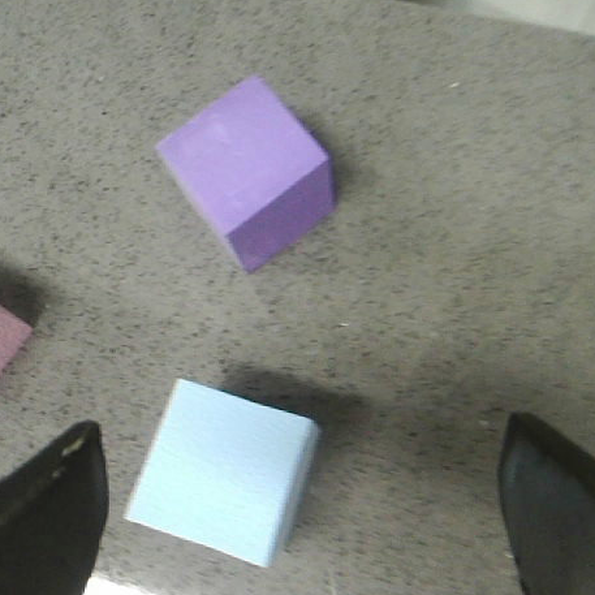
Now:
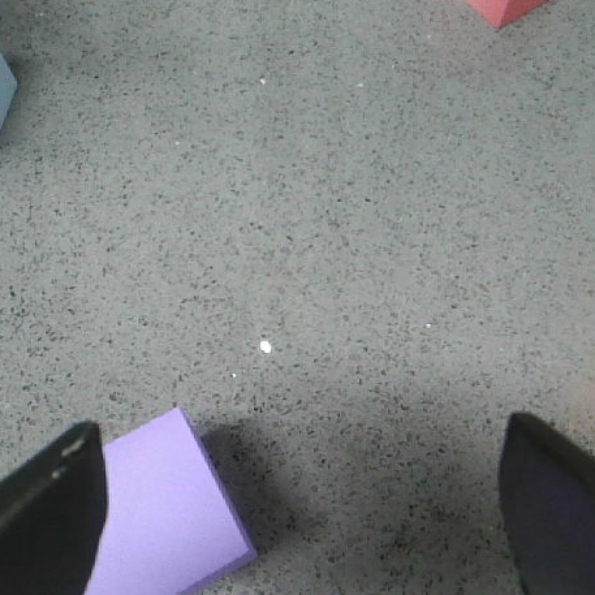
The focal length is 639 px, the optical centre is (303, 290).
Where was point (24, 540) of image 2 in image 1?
on the gripper
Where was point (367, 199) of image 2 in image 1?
out of view
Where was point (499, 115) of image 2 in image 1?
out of view
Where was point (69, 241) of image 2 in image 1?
out of view
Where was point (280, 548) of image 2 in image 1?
out of view
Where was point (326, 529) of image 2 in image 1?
out of view
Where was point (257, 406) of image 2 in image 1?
out of view
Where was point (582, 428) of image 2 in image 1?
out of view
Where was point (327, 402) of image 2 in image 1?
out of view
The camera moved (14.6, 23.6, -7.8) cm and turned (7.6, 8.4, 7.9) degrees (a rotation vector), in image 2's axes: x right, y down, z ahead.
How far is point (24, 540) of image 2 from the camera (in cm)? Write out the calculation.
Same point in image 1: it moves with the camera, so can't triangulate
Depth ≈ 8.4 cm
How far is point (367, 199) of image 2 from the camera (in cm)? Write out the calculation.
Same point in image 1: out of view, so can't triangulate
Depth ≈ 35.7 cm
